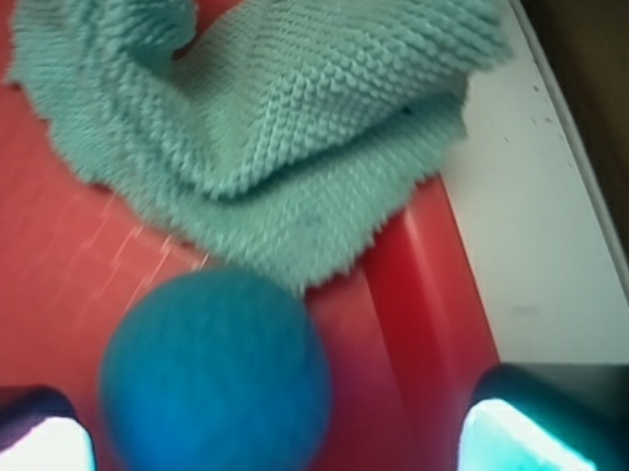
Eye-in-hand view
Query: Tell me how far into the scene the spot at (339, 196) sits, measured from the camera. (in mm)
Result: 94
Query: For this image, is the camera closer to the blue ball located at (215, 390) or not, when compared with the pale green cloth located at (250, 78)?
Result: yes
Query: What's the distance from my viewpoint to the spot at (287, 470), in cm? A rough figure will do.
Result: 7
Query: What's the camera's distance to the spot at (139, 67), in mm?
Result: 80
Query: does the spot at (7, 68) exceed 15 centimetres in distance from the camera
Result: no
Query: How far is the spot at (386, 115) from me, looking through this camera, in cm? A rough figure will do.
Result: 9
